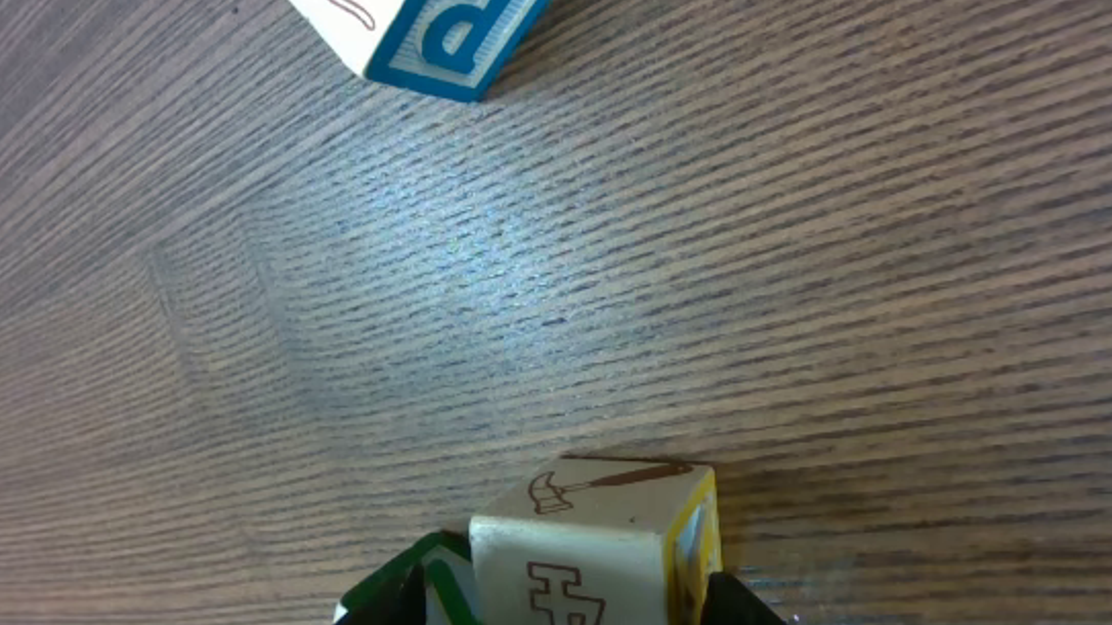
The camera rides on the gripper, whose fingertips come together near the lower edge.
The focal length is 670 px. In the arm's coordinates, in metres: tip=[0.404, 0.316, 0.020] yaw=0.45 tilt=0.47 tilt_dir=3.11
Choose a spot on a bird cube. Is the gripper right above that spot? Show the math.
Bird cube: at (594, 542)
Going straight down, the gripper lands at: (561, 603)
Error right in the picture ≈ 0.004 m
Error up in the picture ≈ 0.011 m
Picture right, in the arm's axes = (cos(yaw), sin(yaw)) = (cos(0.45), sin(0.45)) = (0.900, 0.435)
Picture up, in the arm's axes = (-sin(yaw), cos(yaw)) = (-0.435, 0.900)
Move = error right * picture right + error up * picture up = 0.004 * (0.900, 0.435) + 0.011 * (-0.435, 0.900) = (-0.001, 0.012) m
Target = tip + move = (0.404, 0.316) + (-0.001, 0.012) = (0.403, 0.328) m
Distance to move = sqrt((-0.001)^2 + 0.012^2) = 0.012 m
Lined up (within 0.02 m)? 0.012 < 0.02, so yes
